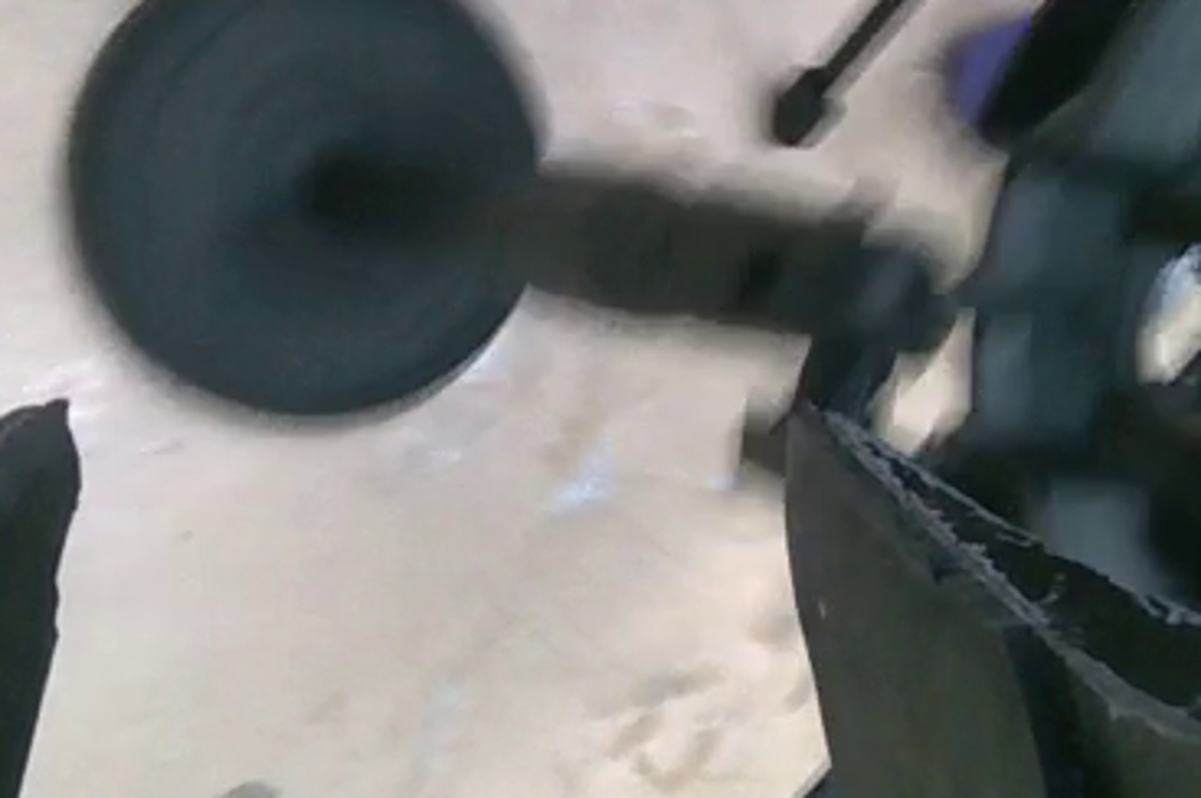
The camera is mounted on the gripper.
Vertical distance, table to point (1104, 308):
8 inches
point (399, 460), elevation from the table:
0 inches
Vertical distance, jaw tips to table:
7 inches
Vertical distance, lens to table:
12 inches
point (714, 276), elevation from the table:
7 inches
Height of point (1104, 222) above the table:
8 inches
